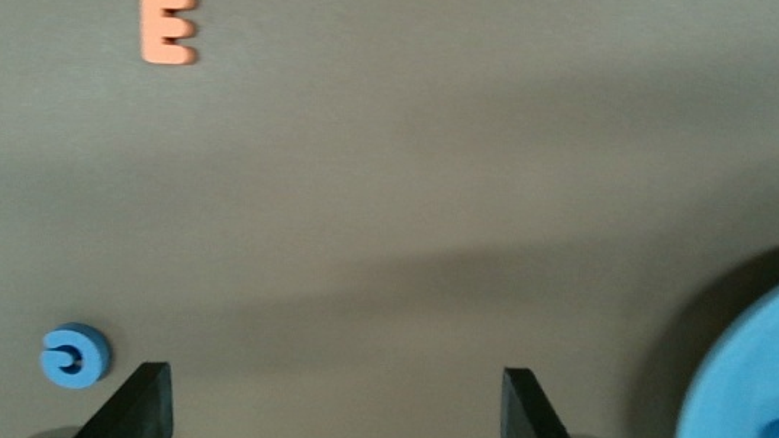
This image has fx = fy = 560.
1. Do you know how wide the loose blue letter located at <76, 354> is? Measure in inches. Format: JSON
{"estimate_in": 1.4}
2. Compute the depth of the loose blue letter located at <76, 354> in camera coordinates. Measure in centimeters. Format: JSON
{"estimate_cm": 27.8}
